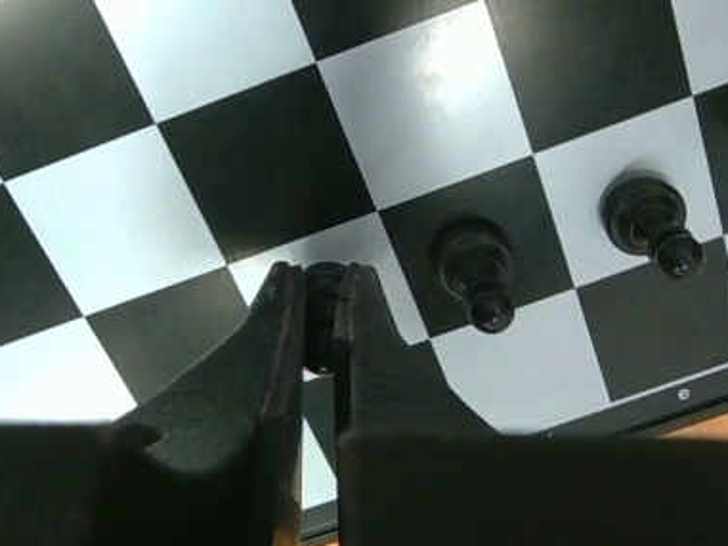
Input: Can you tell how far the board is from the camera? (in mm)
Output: 142 mm.
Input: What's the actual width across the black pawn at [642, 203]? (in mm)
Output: 14 mm.
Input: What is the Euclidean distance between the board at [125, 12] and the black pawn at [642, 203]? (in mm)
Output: 101 mm.
